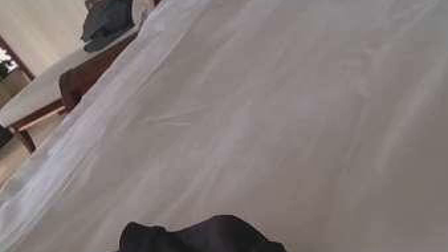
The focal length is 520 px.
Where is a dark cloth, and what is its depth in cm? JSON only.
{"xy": [108, 20], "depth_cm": 308.5}
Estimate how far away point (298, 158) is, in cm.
32.4
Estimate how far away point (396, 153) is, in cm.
27.1
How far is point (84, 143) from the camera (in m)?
0.61
